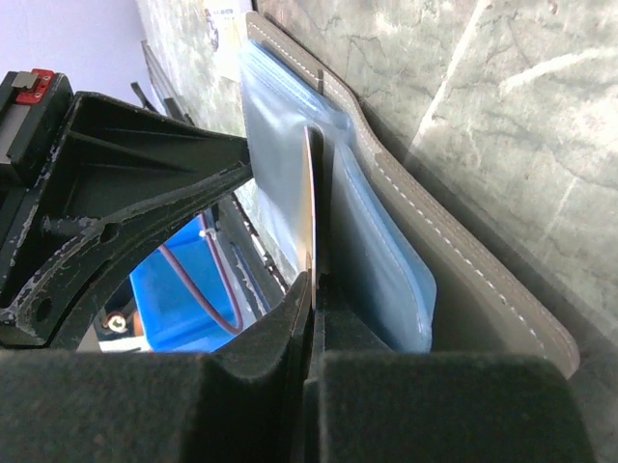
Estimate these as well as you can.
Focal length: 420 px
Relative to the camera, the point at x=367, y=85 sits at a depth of 4 inches.
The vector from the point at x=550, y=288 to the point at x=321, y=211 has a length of 3 inches.
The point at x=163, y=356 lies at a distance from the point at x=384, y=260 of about 3 inches.
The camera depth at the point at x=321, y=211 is 5 inches.
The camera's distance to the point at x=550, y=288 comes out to 3 inches.
